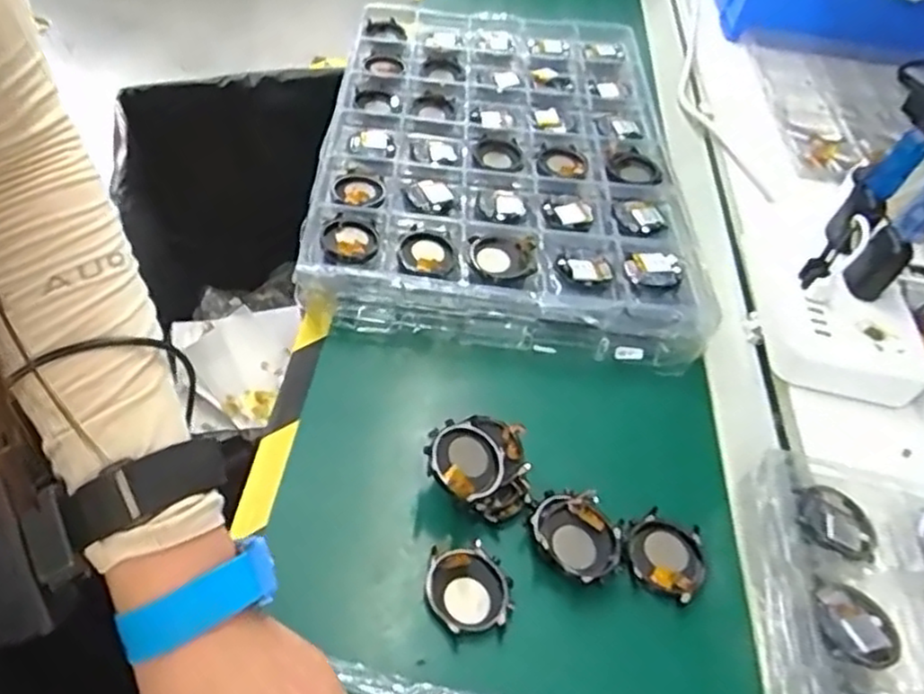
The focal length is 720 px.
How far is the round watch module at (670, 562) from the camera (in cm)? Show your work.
Edge pixels: (626, 533), (706, 578)
Physical span: about 5.4 cm
Apparent span = sqrt((706 - 626)^2 + (578 - 533)^2) = 92 px
Distance from the camera = focal length * physical span / apparent span = 720 * 5.4 / 92 = 42.3 cm
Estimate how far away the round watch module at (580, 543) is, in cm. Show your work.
Edge pixels: (585, 491), (585, 584)
Physical span: about 5.5 cm
Apparent span = 584 - 491 = 93 px
Distance from the camera = focal length * physical span / apparent span = 720 * 5.5 / 93 = 42.6 cm
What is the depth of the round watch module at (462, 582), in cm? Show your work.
Edge pixels: (474, 540), (474, 633)
Physical span: about 5.3 cm
Apparent span = 633 - 540 = 93 px
Distance from the camera = focal length * physical span / apparent span = 720 * 5.3 / 93 = 41.0 cm
